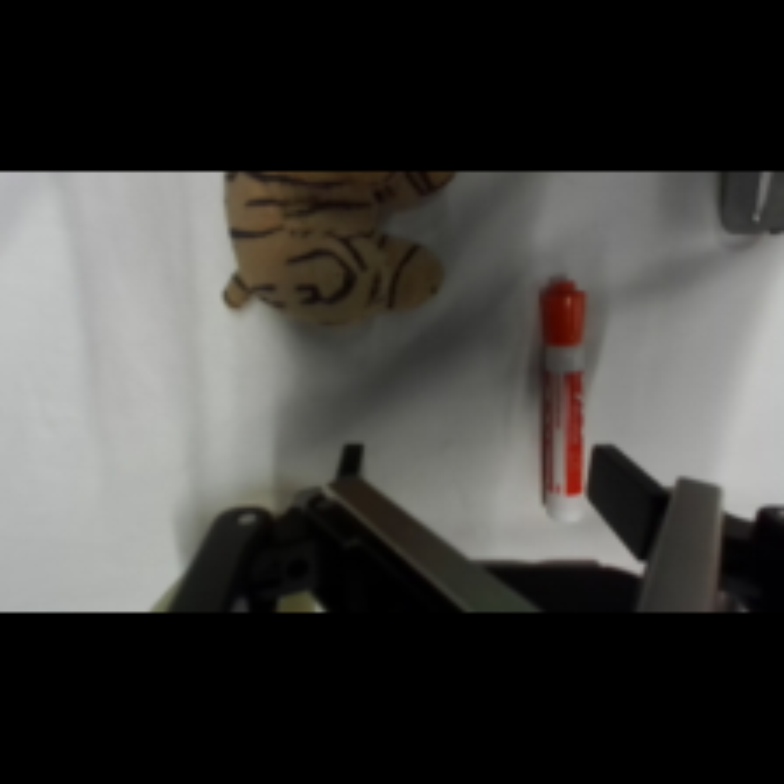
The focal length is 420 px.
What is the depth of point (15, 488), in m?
0.225
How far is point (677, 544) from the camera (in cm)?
8.5
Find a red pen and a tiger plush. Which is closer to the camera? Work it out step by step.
Red pen: pixel (561, 404), depth: about 21.2 cm
Tiger plush: pixel (334, 253), depth: about 13.1 cm
Depths: 13.1 < 21.2
Closer: tiger plush
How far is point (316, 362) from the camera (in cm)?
21.2
